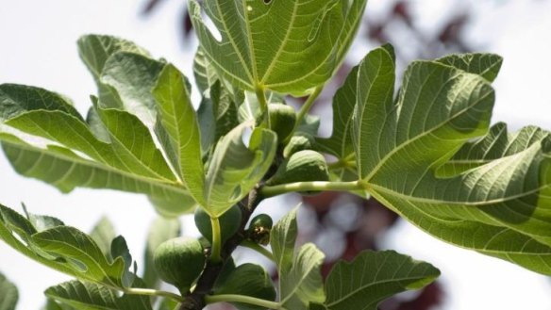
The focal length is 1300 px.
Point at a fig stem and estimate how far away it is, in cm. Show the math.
Location: (310, 187)
Edges: (260, 190), (363, 184)
Span in the image = √((363 − 260)² + (190 − 184)²) = 103 px
Actual span ≈ 6.4 cm
Depth = focal length × actual span / span in the image = 1300 × 6.4 / 103 = 80.8 cm
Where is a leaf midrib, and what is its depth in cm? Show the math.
Location: (422, 136)
Edges: (362, 178), (491, 91)
Span in the image = √((491 − 362)² + (178 − 91)²) = 156 px
Actual span ≈ 9.5 cm
Depth = focal length × actual span / span in the image = 1300 × 9.5 / 156 = 79.2 cm
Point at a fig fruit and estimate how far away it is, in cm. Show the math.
Location: (301, 169)
Edges: (266, 182), (326, 163)
Span in the image = √((326 − 266)² + (182 − 163)²) = 63 px
Actual span ≈ 3.9 cm
Depth = focal length × actual span / span in the image = 1300 × 3.9 / 63 = 80.5 cm
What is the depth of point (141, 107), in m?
0.906
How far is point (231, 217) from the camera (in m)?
0.799
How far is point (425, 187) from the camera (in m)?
0.771
